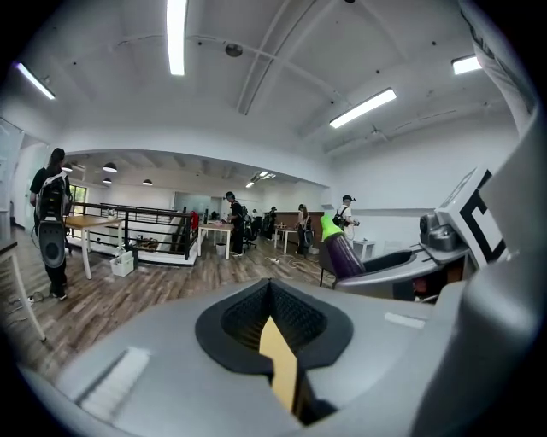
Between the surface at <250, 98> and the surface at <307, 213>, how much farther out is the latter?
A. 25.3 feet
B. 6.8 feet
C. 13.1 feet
B. 6.8 feet
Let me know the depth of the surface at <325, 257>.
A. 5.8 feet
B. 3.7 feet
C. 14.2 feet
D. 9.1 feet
A. 5.8 feet
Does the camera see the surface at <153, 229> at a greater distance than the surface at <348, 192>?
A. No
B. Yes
A. No
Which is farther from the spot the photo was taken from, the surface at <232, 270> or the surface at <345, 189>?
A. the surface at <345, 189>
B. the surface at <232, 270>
A. the surface at <345, 189>
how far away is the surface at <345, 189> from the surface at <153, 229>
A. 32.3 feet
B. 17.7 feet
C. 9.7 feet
B. 17.7 feet
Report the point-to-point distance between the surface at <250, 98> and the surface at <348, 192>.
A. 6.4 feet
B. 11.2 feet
B. 11.2 feet
